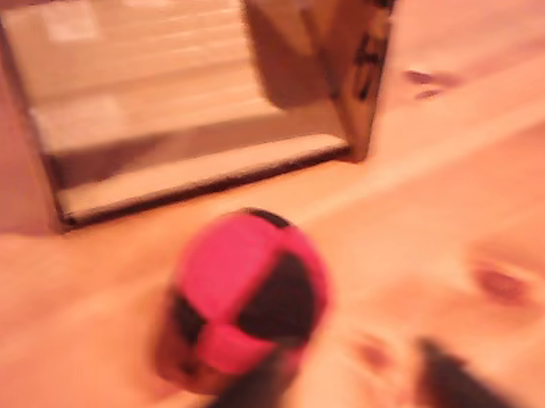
Tell me the distance from the viewpoint to the spot at pixel (66, 258). (in metres) Number only. 0.267
Please compare the spot at pixel (493, 235) and the spot at pixel (492, 97) and say which is nearer to the camera. spot at pixel (493, 235)
Work out how far the spot at pixel (353, 406) is from the spot at pixel (493, 235). (in metres) Number only. 0.112
